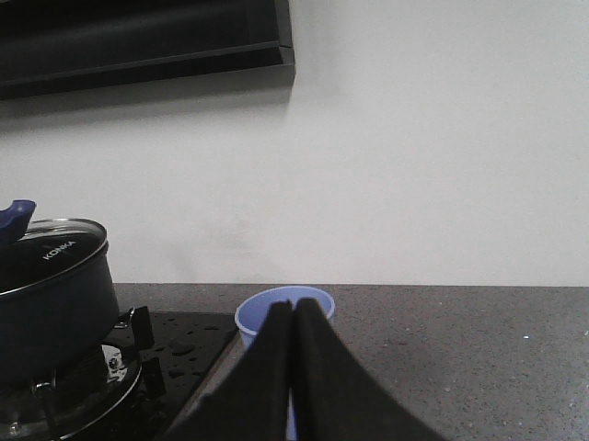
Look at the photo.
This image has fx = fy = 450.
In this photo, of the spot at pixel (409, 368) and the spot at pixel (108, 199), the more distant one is the spot at pixel (108, 199).
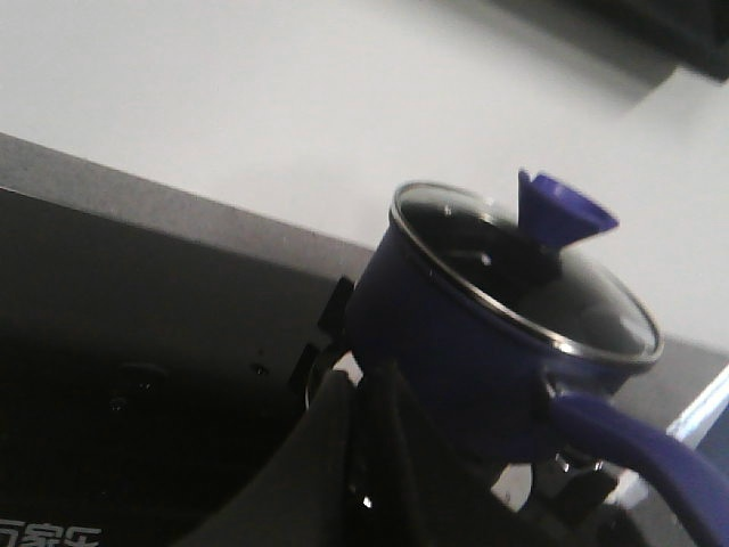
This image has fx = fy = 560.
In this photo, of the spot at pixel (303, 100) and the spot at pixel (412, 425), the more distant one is the spot at pixel (303, 100).
